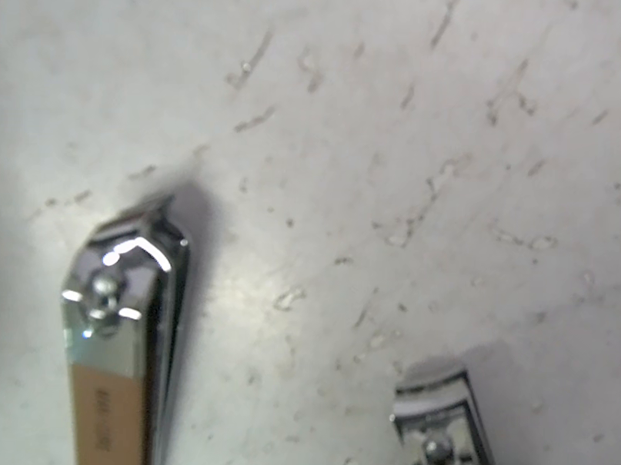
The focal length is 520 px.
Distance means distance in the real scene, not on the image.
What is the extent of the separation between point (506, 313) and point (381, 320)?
0.066 feet

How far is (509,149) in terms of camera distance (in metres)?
0.07

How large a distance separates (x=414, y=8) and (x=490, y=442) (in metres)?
0.07

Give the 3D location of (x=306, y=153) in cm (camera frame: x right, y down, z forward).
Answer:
(0.0, -1.1, 7.8)

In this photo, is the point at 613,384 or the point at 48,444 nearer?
the point at 613,384

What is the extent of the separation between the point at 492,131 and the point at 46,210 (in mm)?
66

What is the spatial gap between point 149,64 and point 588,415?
0.08 metres

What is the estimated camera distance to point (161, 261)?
80 mm

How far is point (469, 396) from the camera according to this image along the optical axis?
0.253ft

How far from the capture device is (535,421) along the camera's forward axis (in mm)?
83

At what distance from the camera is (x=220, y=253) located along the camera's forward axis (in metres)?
0.09

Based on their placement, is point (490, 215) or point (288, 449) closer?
point (490, 215)

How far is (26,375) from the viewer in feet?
0.33

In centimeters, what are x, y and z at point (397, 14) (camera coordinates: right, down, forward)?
(1.2, -2.7, 6.9)

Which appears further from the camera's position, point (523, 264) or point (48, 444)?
point (48, 444)

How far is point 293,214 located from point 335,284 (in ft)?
0.04

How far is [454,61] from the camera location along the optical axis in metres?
0.07

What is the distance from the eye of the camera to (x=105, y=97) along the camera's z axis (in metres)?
0.08

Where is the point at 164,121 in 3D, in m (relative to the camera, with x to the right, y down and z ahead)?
(-0.019, -0.014, 0.081)

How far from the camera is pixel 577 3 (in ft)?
0.20

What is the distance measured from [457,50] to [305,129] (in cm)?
2.4
